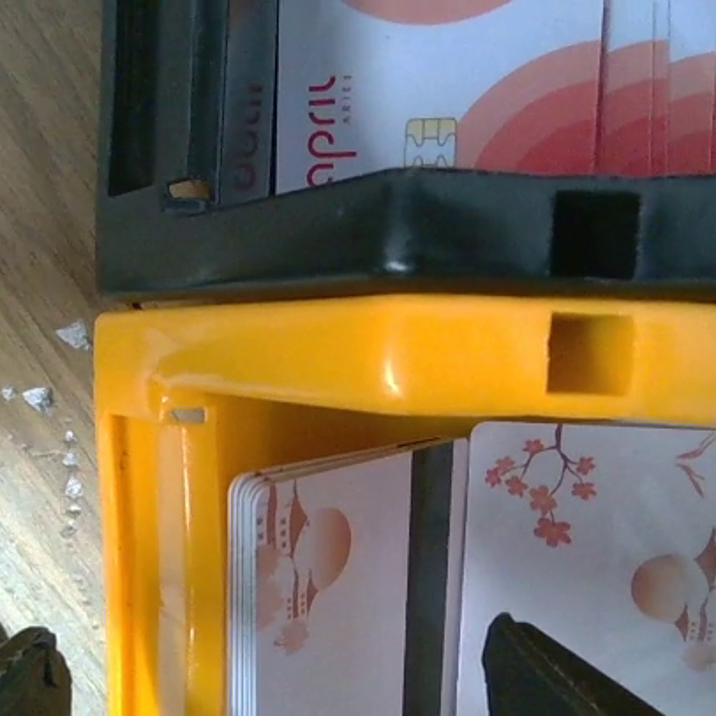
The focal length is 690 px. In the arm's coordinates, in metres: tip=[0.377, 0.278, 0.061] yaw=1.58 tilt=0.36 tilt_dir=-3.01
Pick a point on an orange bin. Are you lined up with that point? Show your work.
Orange bin: at (325, 362)
Spot straight below the gripper: (278, 656)
Gap right in the picture ≈ 0.006 m
Gap up in the picture ≈ 0.042 m
Picture right, in the arm's axes = (cos(yaw), sin(yaw)) = (cos(1.58), sin(1.58)) = (-0.009, 1.000)
Picture up, in the arm's axes = (-sin(yaw), cos(yaw)) = (-1.000, -0.009)
Move = gap right * picture right + gap up * picture up = 0.006 * (-0.009, 1.000) + 0.042 * (-1.000, -0.009) = (-0.042, 0.006) m
New position = tip + move = (0.377, 0.278) + (-0.042, 0.006) = (0.335, 0.284) m
Length of the move = sqrt((-0.042)^2 + 0.006^2) = 0.042 m
Lined up (within 0.02 m)? 0.042 >= 0.02, so no
